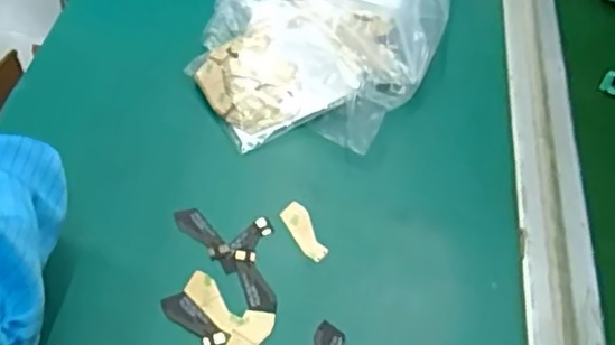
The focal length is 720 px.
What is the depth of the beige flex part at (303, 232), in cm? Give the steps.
Edges: (287, 204), (323, 260)
Real span ~ 3.5 cm
Span in the image = sqrt((323 - 287)**2 + (260 - 204)**2) = 67 px
Depth = focal length * real span / span in the image = 720 * 3.5 / 67 = 37.6 cm
